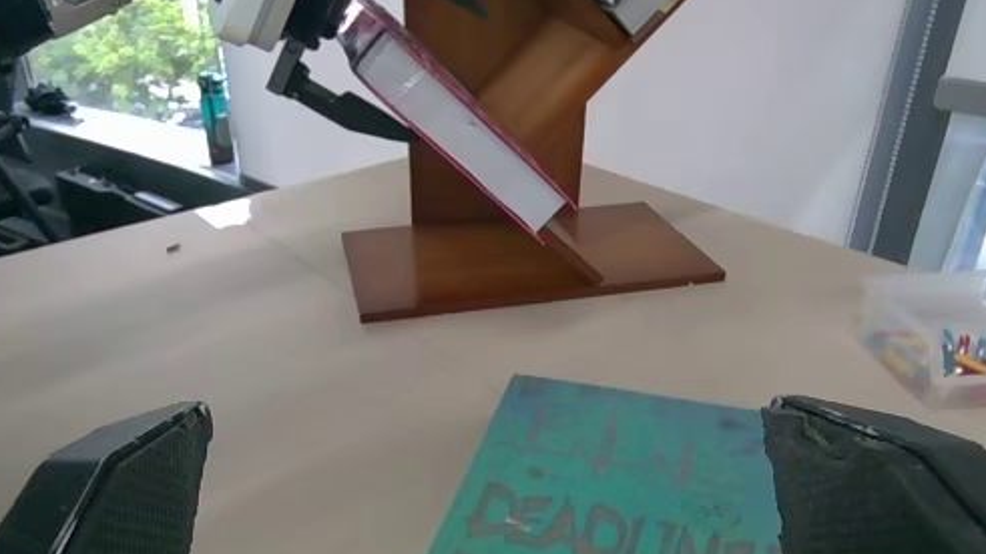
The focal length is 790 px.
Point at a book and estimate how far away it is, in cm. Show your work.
Pixel: (454, 113)
Edge pixels: (346, 17), (549, 226)
Span in pixels = √((549 - 346)² + (226 - 17)²) = 291 px
Real span ≈ 16.1 cm
Distance = focal length · real span / span in pixels = 790 · 16.1 / 291 = 43.7 cm
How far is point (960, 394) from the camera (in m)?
0.439
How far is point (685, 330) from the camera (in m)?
0.536
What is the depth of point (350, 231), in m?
0.723
